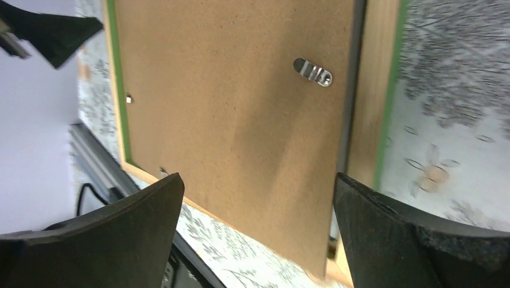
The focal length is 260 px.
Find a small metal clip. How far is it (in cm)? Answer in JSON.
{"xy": [310, 71], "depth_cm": 16.4}
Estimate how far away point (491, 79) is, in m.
0.122
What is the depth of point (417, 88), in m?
0.141
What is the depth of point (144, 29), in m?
0.276
